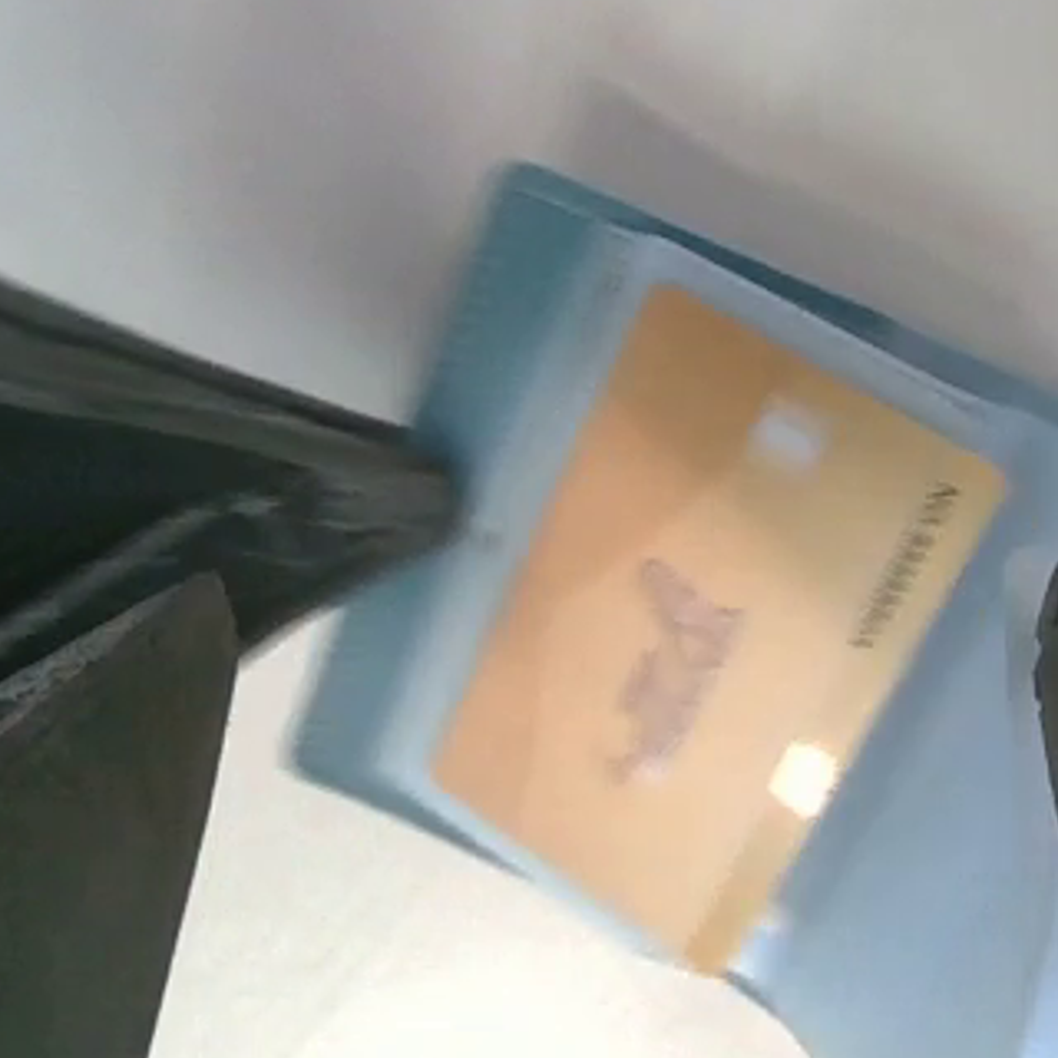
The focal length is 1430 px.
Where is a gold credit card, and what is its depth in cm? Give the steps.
Location: (765, 517)
Opposite edges: (533, 539), (867, 727)
Apparent size = sqrt((867 - 533)^2 + (727 - 539)^2) = 383 px
Physical size: about 5.6 cm
Depth = focal length * physical size / apparent size = 1430 * 5.6 / 383 = 20.9 cm
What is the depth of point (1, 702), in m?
0.11
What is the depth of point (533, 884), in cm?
23.5
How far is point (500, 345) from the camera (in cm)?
21.6
